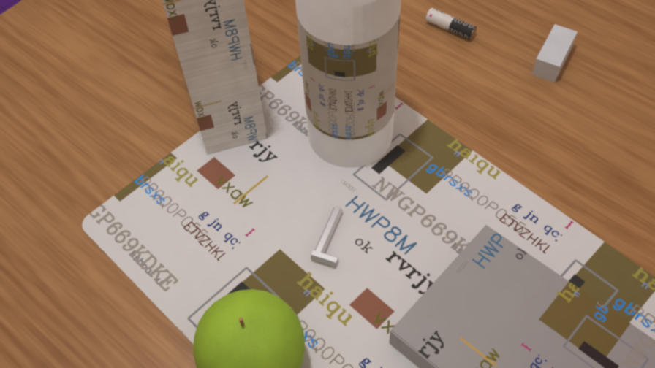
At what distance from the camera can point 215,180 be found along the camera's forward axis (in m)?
0.633

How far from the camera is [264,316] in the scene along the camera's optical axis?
1.594ft

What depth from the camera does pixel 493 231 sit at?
1.861ft

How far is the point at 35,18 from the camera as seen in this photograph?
759mm

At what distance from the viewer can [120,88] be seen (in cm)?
70.0

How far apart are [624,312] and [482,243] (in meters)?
0.118

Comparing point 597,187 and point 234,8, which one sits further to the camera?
point 597,187

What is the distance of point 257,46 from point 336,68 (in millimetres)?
213

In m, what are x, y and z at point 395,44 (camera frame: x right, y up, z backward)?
(0.051, 0.104, -0.543)

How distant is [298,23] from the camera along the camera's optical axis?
0.532m

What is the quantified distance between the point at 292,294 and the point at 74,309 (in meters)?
0.171

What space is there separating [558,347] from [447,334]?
0.078 m

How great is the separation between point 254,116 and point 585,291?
30.5 cm

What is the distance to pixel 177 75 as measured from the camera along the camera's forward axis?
0.707m

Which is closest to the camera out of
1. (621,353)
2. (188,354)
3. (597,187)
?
(621,353)

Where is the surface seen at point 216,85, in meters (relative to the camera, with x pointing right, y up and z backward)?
(-0.089, 0.079, -0.583)

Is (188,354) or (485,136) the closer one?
(188,354)

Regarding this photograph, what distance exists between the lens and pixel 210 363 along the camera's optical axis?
1.573 ft

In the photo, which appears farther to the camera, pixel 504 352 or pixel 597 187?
pixel 597 187

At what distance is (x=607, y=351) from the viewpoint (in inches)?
20.10

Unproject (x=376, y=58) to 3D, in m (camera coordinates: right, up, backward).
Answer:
(0.036, 0.092, -0.531)

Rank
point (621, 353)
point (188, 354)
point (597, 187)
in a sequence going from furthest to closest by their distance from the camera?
point (597, 187) > point (188, 354) > point (621, 353)

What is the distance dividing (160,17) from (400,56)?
251 millimetres
